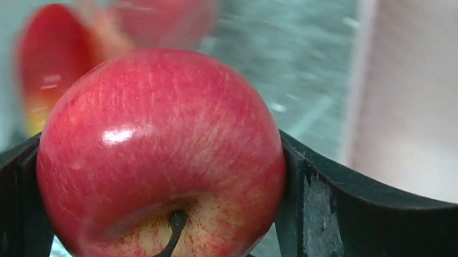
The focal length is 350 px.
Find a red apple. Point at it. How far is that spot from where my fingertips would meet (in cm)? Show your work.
Where the fingertips would meet: pixel (175, 130), depth ≈ 14.9 cm
Red apple: pixel (158, 148), depth ≈ 9.1 cm
Ahead = object depth − fingertip depth = 9.1 − 14.9 = -5.8 cm
Right of the fingertips ≈ -0.3 cm
Down from the fingertips ≈ -0.2 cm
Distance = √(ahead² + right² + down²) = √((-5.8)² + (-0.3)² + (-0.2)²) = 5.8 cm
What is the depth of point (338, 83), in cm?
29.9
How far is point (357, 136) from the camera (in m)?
0.290
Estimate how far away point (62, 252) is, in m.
0.387
